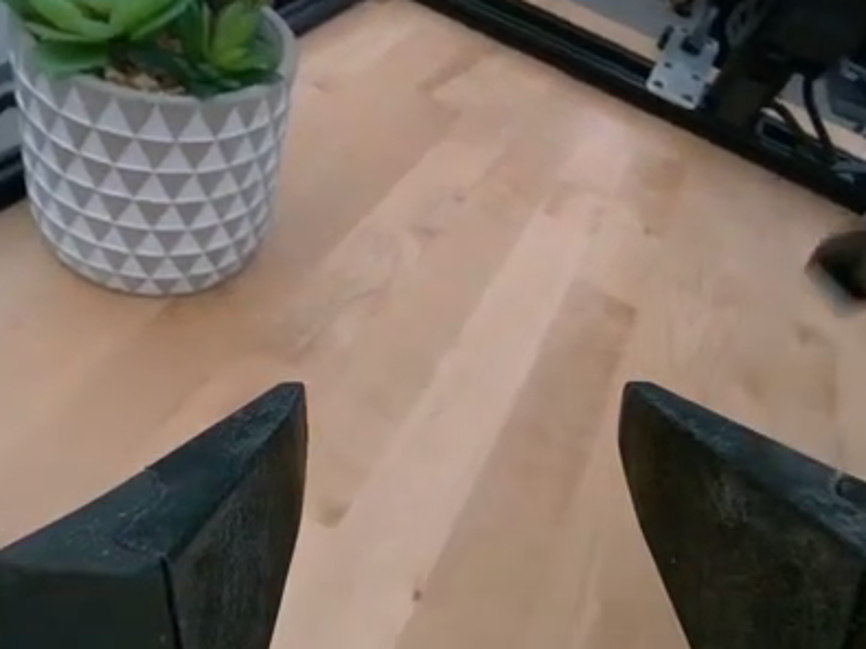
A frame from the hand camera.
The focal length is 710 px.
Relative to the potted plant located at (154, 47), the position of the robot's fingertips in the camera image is lower.
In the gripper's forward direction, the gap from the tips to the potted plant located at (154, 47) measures 22.4 cm.
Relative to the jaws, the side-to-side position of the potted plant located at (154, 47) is 11.6 cm to the left.
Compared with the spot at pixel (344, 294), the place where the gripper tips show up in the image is lower.
